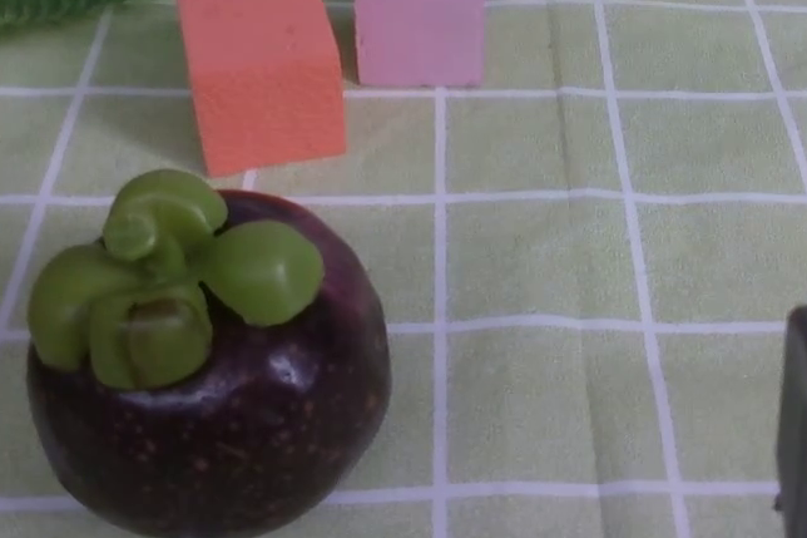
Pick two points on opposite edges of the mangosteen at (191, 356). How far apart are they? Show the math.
Actual span ≈ 6.3 cm
Edges: (29, 352), (389, 361)
Span in pixels = √((389 − 29)² + (361 − 352)²) = 360 px
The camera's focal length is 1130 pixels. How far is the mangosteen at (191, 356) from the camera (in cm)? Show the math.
Distance = focal length × actual span / span in pixels = 1130 × 6.3 / 360 = 19.8 cm
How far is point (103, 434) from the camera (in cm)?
18.7
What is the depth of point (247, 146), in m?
0.28
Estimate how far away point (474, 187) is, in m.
0.29
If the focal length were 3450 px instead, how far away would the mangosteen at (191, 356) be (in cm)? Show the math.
Distance = focal length × actual span / span in pixels = 3450 × 6.3 / 360 = 60.4 cm
